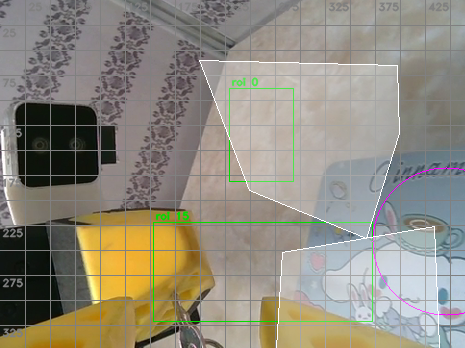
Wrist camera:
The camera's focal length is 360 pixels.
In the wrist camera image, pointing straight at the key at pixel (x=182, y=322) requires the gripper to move down.
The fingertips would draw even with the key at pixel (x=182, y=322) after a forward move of 2 cm.
